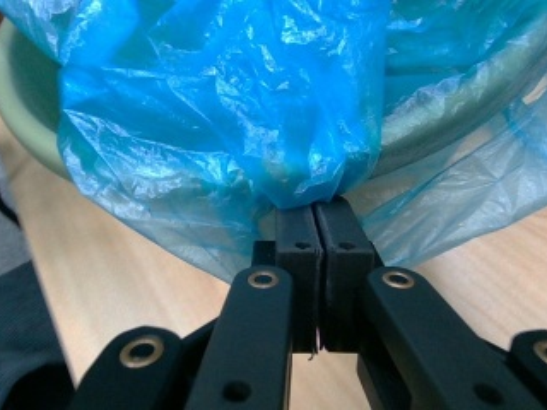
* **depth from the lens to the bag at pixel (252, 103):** 0.10 meters
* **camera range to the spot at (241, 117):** 0.10 meters
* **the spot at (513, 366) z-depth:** 0.05 meters
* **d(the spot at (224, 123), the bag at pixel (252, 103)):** 0.01 meters
